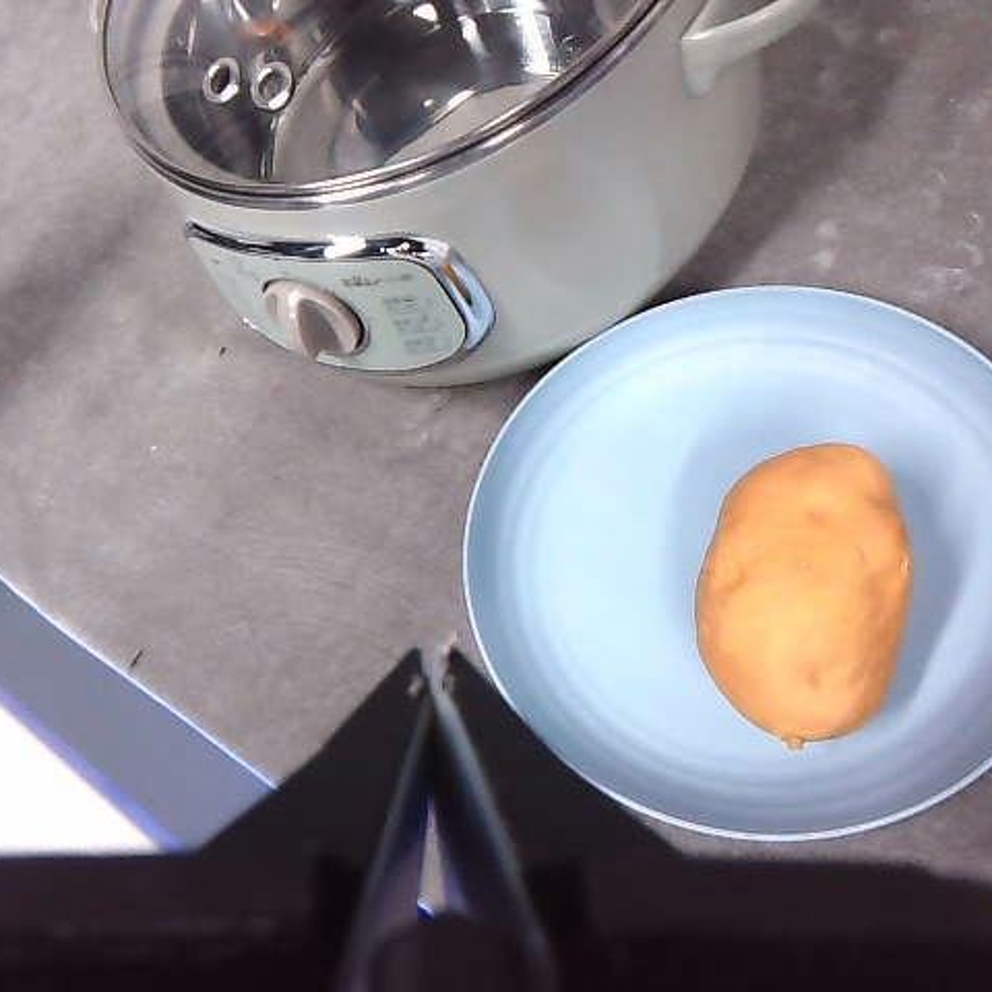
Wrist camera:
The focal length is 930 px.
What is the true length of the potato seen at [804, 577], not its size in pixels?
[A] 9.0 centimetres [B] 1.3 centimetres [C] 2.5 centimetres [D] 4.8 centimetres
A
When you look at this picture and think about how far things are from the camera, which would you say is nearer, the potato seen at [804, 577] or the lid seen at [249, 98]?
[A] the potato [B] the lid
A
